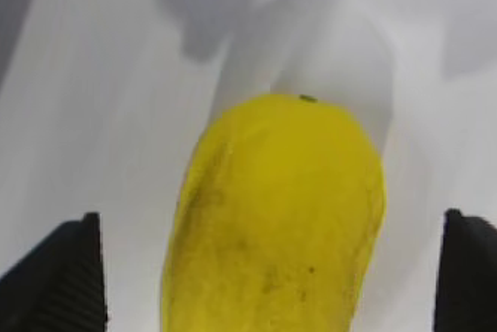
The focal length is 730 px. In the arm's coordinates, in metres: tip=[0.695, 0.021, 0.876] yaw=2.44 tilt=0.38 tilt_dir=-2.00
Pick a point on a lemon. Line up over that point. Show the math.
Lemon: at (273, 256)
Going straight down, the gripper lands at: (275, 242)
Gap right in the picture ≈ 0.000 m
Gap up in the picture ≈ -0.003 m
Picture right, in the arm's axes = (cos(yaw), sin(yaw)) = (cos(2.44), sin(2.44)) = (-0.764, 0.645)
Picture up, in the arm's axes = (-sin(yaw), cos(yaw)) = (-0.645, -0.764)
Move = gap right · picture right + gap up · picture up = 0.000 · (-0.764, 0.645) + (-0.003) · (-0.645, -0.764) = (0.002, 0.002) m
Target = tip + move = (0.695, 0.021) + (0.002, 0.002) = (0.697, 0.023) m
Length of the move = √(0.002² + 0.002²) = 0.003 m
Lined up already (within 0.02 m)? 0.003 < 0.02, so yes
